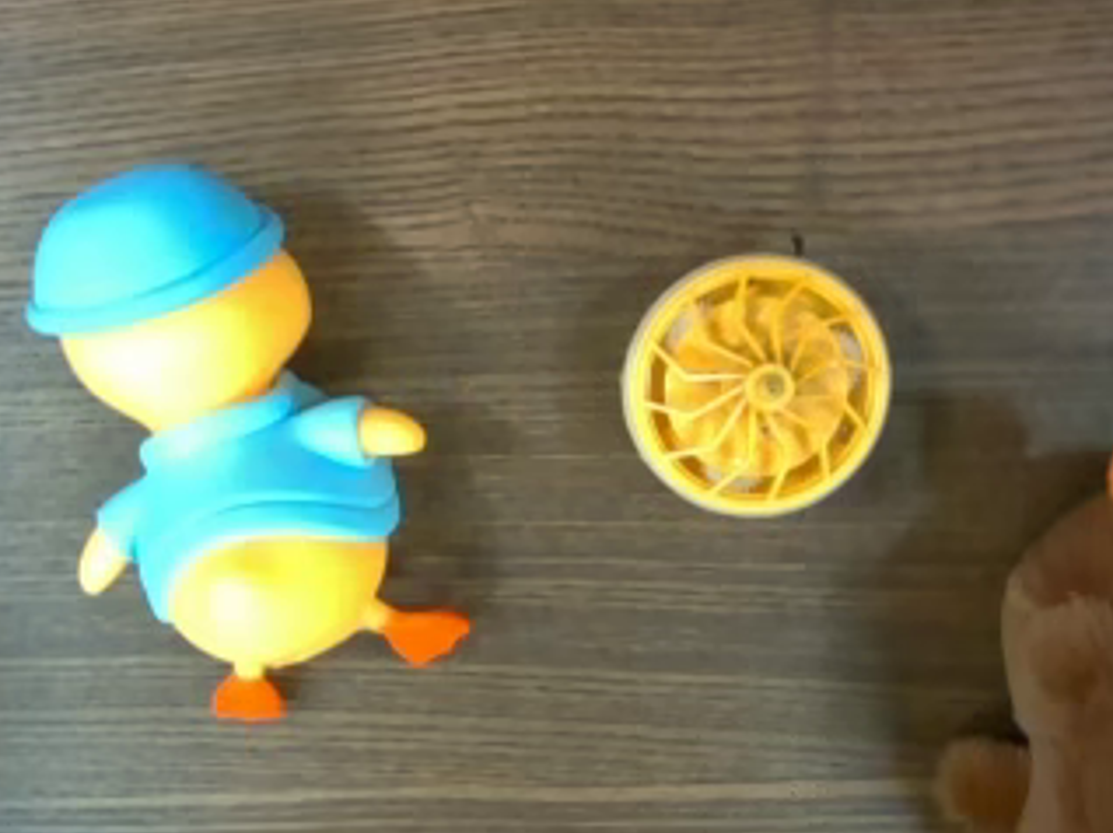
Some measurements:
Does a 22 mm opening suffice to grasp the yellow disc at 757,351 across its width?
[1] Yes
[2] No
Answer:
2
How far is the yellow disc at 757,351 away from the yellow toy at 253,526?
[1] 331 mm
[2] 104 mm
[3] 185 mm
Answer:
2
